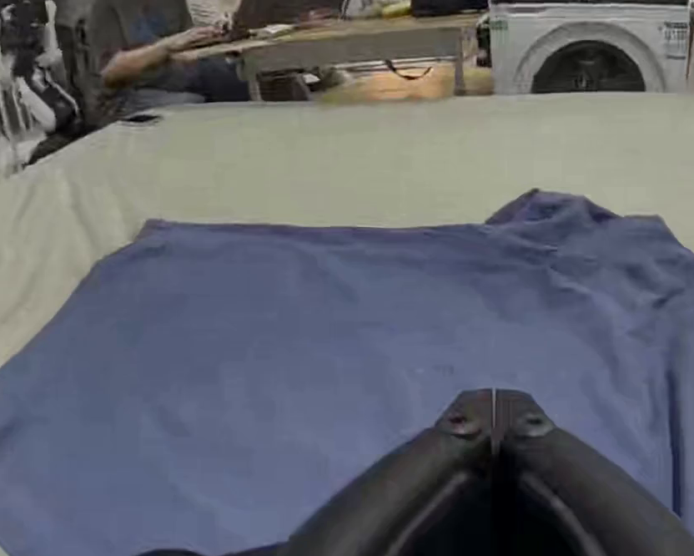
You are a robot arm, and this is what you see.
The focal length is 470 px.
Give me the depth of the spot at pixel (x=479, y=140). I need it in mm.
725
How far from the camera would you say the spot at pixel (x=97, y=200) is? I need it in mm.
768
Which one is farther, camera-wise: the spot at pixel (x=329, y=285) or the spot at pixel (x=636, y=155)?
spot at pixel (x=636, y=155)
